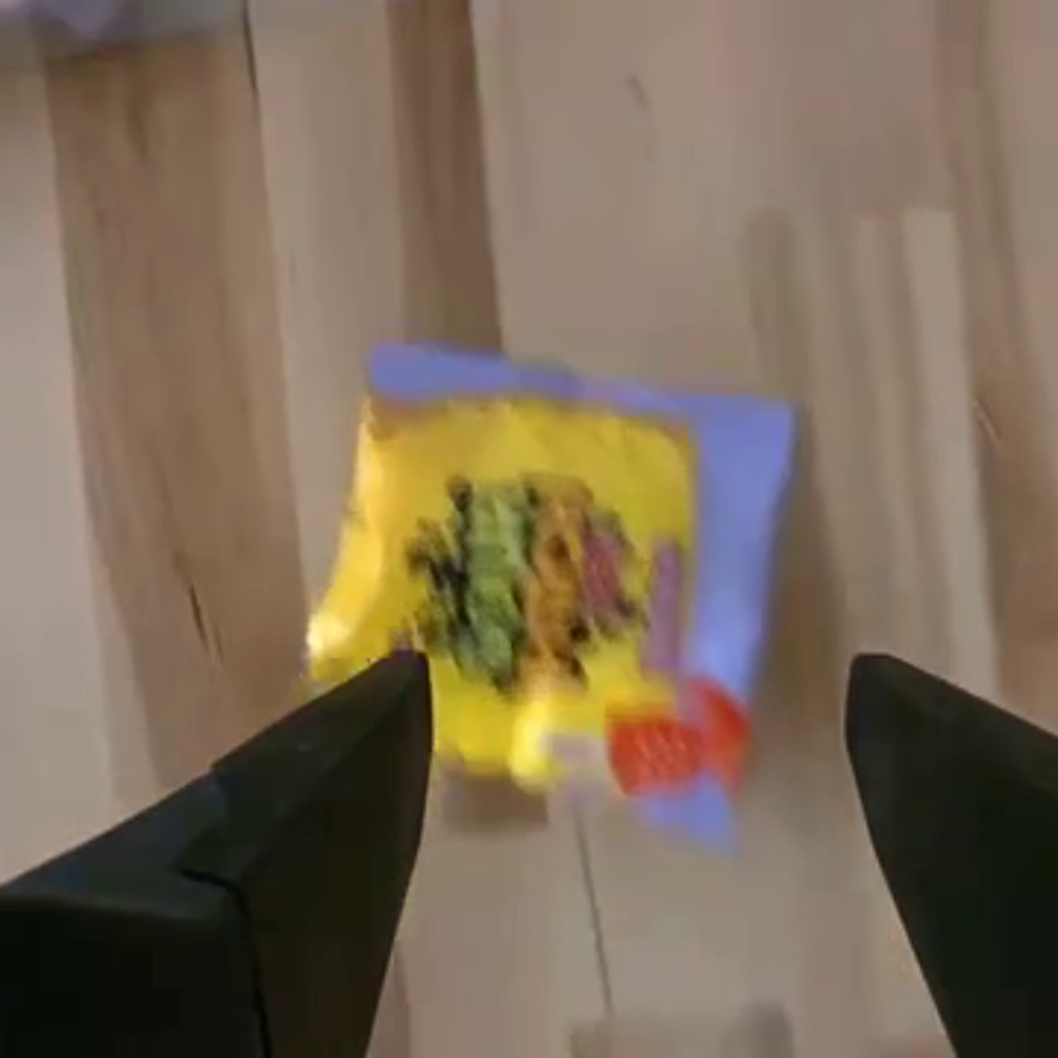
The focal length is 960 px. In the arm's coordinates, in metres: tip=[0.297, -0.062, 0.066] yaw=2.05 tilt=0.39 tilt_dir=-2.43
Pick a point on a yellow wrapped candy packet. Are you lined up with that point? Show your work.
Yellow wrapped candy packet: pixel (545, 601)
Spot straight below the gripper: (654, 652)
Error right in the image ~ -0.020 m
Error up in the image ~ 0.009 m
Image right, in the arm's axes = (cos(yaw), sin(yaw)) = (cos(2.05), sin(2.05)) = (-0.461, 0.887)
Image up, in the arm's axes = (-sin(yaw), cos(yaw)) = (-0.887, -0.461)
Move = error right * image right + error up * image up = -0.020 * (-0.461, 0.887) + 0.009 * (-0.887, -0.461) = (0.001, -0.022) m
New position = tip + move = (0.297, -0.062) + (0.001, -0.022) = (0.298, -0.084) m
Length of the move = sqrt(0.001**2 + (-0.022)**2) = 0.022 m
Lined up (within 0.02 m)? 0.022 >= 0.02, so no
